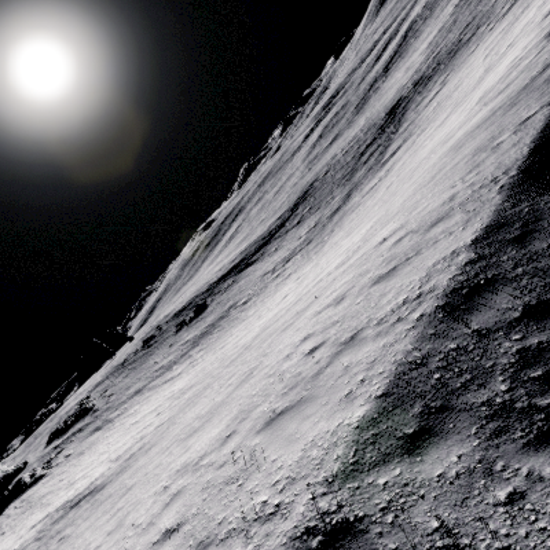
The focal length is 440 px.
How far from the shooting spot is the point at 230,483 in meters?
6.30

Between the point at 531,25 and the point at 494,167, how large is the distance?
61.5 feet

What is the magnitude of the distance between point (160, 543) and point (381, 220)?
42.5ft

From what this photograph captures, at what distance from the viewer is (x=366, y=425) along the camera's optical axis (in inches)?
208

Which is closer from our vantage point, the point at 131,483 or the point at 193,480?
the point at 193,480

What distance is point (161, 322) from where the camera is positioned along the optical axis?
178 feet

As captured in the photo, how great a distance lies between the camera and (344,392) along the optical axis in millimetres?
6314

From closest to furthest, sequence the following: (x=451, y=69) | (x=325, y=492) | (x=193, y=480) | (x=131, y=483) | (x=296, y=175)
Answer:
(x=325, y=492) < (x=193, y=480) < (x=131, y=483) < (x=451, y=69) < (x=296, y=175)

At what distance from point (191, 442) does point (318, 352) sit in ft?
12.3

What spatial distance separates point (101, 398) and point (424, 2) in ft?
253

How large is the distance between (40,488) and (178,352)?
14644mm

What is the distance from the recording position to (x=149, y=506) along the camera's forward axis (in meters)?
7.90

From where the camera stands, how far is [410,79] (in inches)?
1885

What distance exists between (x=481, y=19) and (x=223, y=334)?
32.8 m

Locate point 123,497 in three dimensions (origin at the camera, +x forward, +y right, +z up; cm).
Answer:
(1037, -379, -551)

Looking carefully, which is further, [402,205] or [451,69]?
[451,69]

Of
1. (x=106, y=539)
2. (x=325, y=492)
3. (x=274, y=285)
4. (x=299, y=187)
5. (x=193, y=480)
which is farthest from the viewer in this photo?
(x=299, y=187)

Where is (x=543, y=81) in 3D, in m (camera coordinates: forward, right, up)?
(14.28, 7.95, 5.75)

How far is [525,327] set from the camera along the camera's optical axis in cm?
557

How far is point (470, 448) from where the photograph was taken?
440 cm

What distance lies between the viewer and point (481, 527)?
3.64 metres

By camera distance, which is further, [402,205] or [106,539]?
[402,205]

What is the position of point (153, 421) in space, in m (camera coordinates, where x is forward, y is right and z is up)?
(18.93, -5.49, -6.56)
